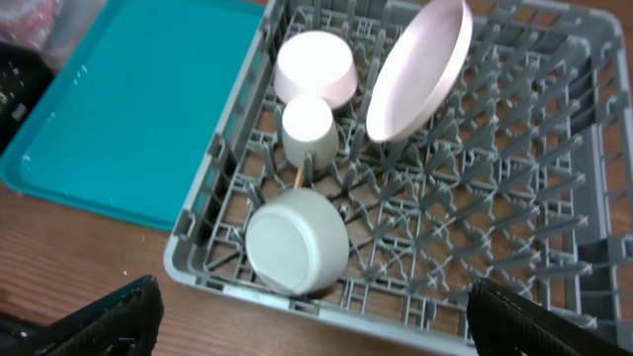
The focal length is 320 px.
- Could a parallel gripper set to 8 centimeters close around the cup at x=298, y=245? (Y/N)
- N
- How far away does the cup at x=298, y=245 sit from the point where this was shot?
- 29.8 centimeters
